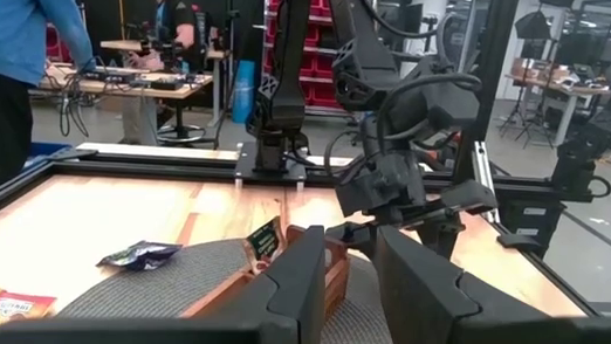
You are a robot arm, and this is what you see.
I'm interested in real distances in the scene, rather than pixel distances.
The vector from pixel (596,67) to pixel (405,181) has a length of 4.75 m.
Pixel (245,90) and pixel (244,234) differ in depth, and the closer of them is pixel (244,234).
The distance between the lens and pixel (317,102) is 4.24 m.
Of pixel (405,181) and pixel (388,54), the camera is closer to pixel (405,181).
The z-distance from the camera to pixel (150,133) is 2.20 m.
